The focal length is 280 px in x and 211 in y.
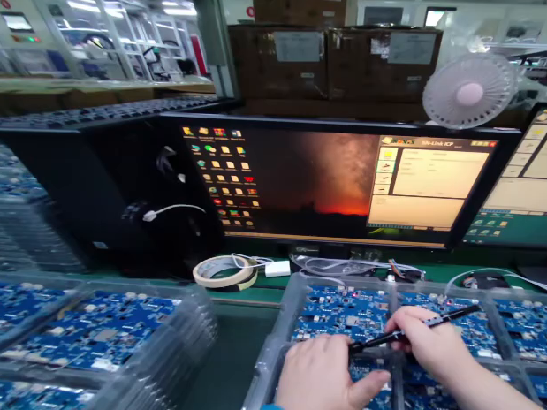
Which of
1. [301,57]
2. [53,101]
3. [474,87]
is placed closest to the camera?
[474,87]

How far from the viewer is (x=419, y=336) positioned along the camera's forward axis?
0.733 ft

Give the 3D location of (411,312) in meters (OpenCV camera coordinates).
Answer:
(0.143, 0.151, 0.259)

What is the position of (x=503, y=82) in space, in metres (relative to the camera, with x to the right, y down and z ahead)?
(0.241, -0.174, 0.263)

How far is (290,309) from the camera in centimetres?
39.9

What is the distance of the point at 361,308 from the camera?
38.8cm

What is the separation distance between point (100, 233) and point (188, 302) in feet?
0.82

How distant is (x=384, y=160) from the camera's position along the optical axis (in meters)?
0.37

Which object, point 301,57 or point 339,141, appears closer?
point 339,141

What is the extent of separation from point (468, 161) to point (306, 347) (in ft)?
1.21

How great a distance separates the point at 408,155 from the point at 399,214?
0.13m

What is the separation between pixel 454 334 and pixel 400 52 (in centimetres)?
76.3

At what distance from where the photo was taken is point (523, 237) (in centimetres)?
41.4

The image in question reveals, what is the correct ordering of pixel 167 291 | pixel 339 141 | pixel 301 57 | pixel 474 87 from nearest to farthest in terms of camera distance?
1. pixel 474 87
2. pixel 339 141
3. pixel 167 291
4. pixel 301 57

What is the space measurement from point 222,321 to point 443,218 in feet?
1.38

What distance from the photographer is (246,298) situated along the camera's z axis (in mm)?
513

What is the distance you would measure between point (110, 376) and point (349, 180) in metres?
0.40

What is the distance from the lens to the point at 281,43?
708 mm

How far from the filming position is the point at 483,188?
0.36m

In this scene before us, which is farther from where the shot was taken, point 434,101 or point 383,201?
point 383,201

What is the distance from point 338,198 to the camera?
17.32 inches

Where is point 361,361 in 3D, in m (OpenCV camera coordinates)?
(0.108, 0.261, 0.315)
